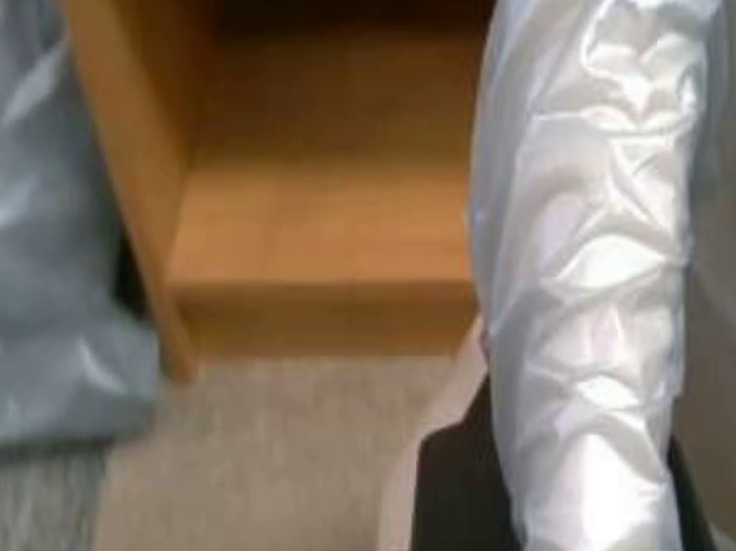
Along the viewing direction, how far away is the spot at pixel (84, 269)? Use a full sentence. The spot at pixel (84, 269) lies at roughly 49 cm from the camera.
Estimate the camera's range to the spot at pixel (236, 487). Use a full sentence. In this image, the depth of the spot at pixel (236, 487) is roughly 49 cm.
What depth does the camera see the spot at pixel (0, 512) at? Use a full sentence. The camera sees the spot at pixel (0, 512) at a depth of 49 cm.
